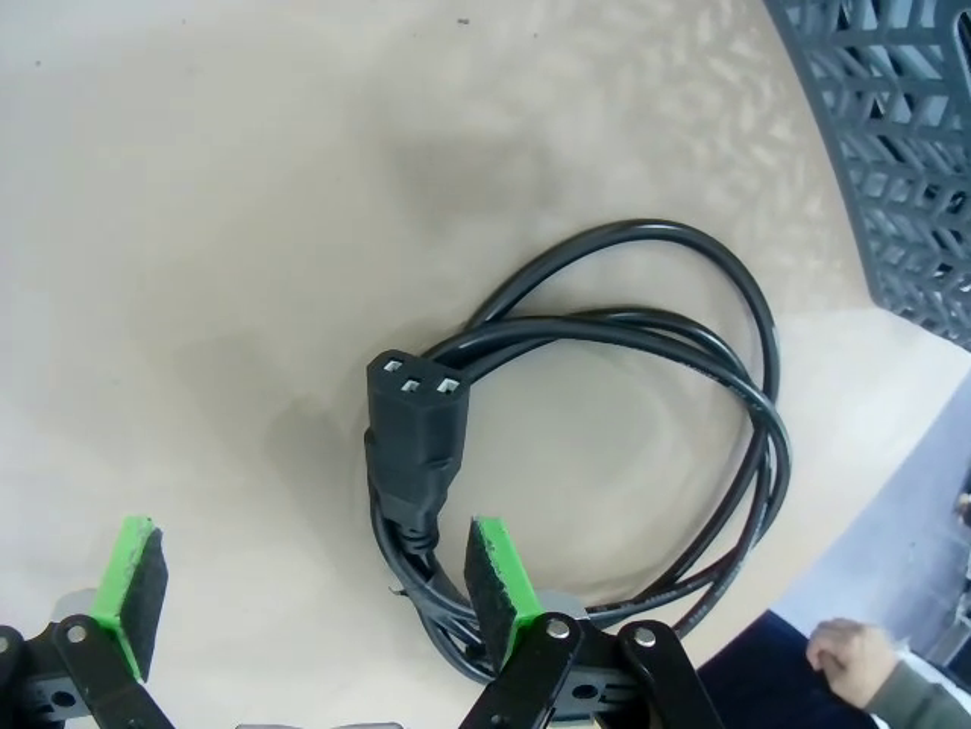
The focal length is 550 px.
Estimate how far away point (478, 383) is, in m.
0.161
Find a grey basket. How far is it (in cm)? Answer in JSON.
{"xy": [882, 64], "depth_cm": 11.8}
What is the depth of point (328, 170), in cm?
13.0
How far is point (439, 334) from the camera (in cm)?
15.3
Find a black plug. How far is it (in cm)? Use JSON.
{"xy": [416, 395], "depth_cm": 11.8}
